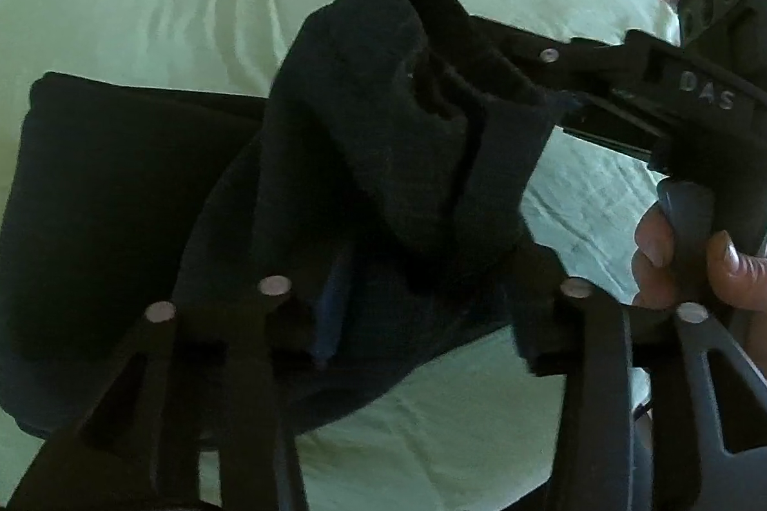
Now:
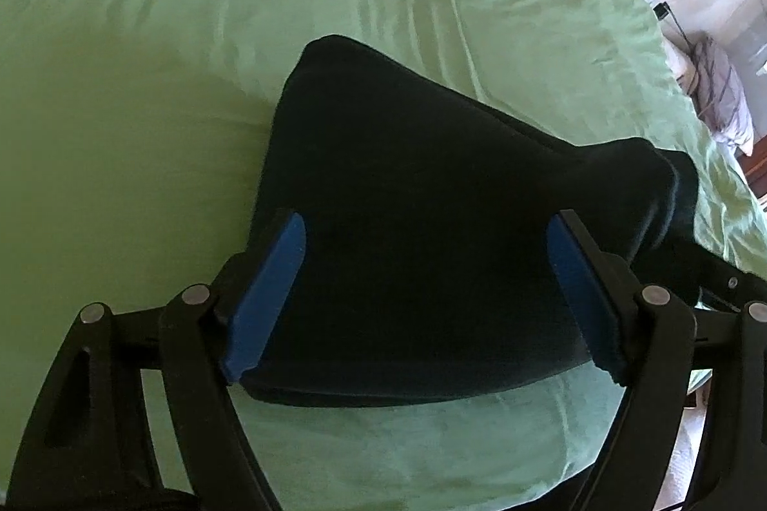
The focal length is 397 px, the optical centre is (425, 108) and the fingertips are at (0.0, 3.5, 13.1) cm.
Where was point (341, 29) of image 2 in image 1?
[123, 47]
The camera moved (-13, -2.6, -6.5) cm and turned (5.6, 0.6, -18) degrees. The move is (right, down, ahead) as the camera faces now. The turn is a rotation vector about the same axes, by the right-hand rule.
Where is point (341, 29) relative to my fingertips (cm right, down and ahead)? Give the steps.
Same point in image 1: (123, 47)
Lens distortion: too large to triangulate
Estimated depth ~ 28.8 cm
Right of the camera ~ -6.2 cm
Down from the camera ~ -5.9 cm
From the fingertips = (right, down, depth) - fingertips = (-6.2, -5.9, 28.8) - (0.0, 3.5, 13.1) = (-6.2, -9.4, 15.7) cm
Between the fingers? no
